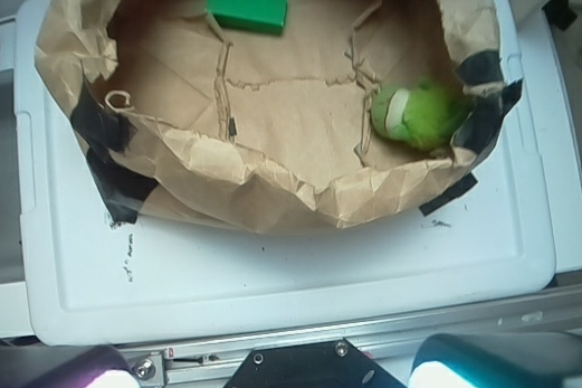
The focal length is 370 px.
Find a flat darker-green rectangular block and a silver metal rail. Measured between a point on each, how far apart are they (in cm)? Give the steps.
Flat darker-green rectangular block: at (246, 6), depth ~ 27.9 cm
Silver metal rail: at (390, 338), depth ~ 28.3 cm
Difference in the image plane ~ 28.1 cm
Depth difference = 28.3 - 27.9 = 0.4 cm
Total distance = sqrt(difference in the image plane**2 + depth difference**2) = sqrt(28.1**2 + 0.4**2) = 28.1 cm
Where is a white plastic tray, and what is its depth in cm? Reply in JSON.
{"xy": [257, 283], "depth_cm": 28.4}
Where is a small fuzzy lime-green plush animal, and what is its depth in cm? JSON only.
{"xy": [421, 112], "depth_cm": 24.4}
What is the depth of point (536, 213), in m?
0.29
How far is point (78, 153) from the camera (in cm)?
28.9
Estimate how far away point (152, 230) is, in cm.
28.6
